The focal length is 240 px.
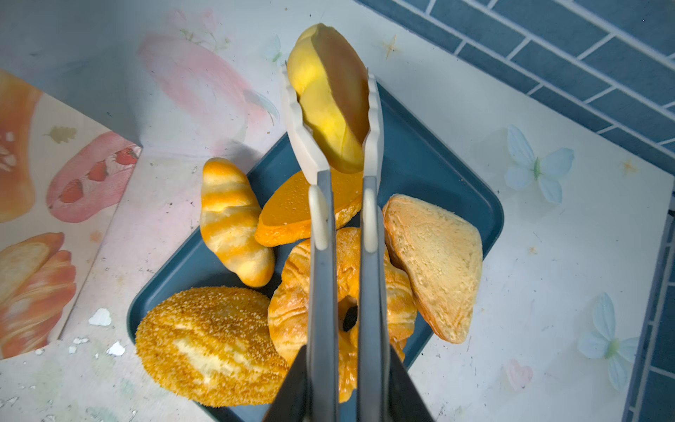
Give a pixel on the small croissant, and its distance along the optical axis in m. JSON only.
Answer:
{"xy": [330, 98], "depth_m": 0.115}

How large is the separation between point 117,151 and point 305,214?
213 mm

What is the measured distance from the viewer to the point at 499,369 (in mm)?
296

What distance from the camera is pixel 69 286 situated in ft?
0.770

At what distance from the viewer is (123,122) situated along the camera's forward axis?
0.270 metres

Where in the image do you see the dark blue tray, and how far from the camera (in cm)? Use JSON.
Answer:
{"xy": [420, 164], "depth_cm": 30.4}

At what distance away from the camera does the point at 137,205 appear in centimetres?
26.4

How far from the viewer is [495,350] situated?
0.298m

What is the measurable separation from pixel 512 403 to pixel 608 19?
0.412m

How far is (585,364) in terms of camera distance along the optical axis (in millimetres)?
310

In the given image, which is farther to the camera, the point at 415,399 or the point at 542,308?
the point at 542,308

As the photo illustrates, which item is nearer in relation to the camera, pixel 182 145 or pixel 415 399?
pixel 415 399

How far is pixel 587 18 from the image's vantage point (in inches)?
9.77

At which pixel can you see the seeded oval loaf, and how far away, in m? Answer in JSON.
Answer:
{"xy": [208, 343], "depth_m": 0.200}

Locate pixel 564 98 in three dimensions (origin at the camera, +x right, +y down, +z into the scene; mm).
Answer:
(307, -161, 330)

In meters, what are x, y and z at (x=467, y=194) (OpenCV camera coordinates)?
(0.161, -0.033, 0.308)

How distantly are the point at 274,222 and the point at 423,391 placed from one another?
254 millimetres

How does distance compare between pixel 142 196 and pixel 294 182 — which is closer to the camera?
pixel 294 182

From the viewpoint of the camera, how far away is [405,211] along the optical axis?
250 mm

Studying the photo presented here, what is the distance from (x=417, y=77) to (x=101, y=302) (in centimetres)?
44.7
